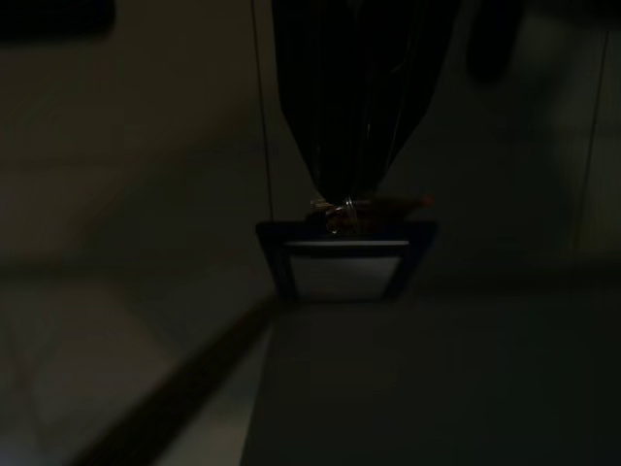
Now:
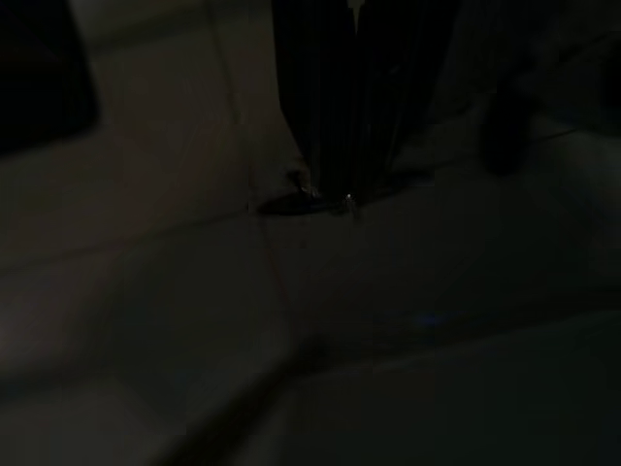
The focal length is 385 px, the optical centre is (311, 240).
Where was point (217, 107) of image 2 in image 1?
[245, 47]
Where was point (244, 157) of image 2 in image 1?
[263, 104]
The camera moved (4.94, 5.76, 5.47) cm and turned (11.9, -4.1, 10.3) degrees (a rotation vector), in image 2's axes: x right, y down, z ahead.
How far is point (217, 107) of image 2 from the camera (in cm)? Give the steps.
In image 1: (245, 47)
Lens distortion: small
Without the rotation = (245, 47) rotated by (-11.9, 4.1, -10.3) degrees = (253, 151)
Shift in y = 151 - 107 = 44 px
Pixels from centre = 151 - 240 = -89 px
Depth = (focal length * move down - pixels from centre * move ahead) / shift = (385 * 5.76 - (-89) * 5.47) / 44 = (2217.6 - (-486.83)) / 44 = 2704.43 / 44 = 61.5 cm
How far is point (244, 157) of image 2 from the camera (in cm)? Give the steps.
In image 1: (263, 104)
Lens distortion: small
Without the rotation = (263, 104) rotated by (-11.9, 4.1, -10.3) degrees = (277, 197)
Shift in y = 197 - 157 = 40 px
Pixels from centre = 197 - 240 = -43 px
Depth = (focal length * move down - pixels from centre * move ahead) / shift = (385 * 5.76 - (-43) * 5.47) / 40 = (2217.6 - (-235.21)) / 40 = 2452.81 / 40 = 61.3 cm
